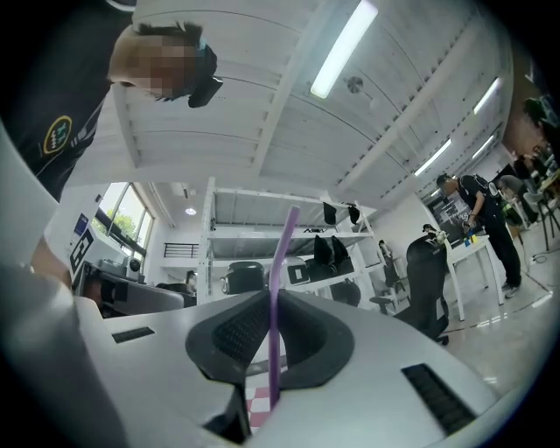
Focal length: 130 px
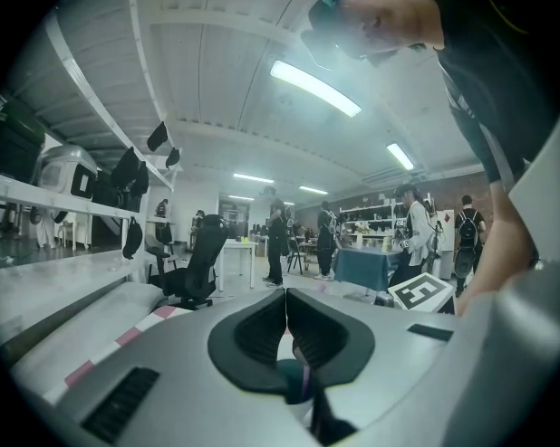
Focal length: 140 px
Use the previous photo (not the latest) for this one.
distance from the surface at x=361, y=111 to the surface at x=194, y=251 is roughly 7.81 m
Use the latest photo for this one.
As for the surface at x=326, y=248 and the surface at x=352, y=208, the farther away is the surface at x=352, y=208.
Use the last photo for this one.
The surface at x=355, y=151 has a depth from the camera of 2.70 m.
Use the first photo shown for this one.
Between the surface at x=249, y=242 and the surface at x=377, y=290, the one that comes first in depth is the surface at x=249, y=242.
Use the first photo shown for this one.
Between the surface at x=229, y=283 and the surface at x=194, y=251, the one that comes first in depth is the surface at x=229, y=283.
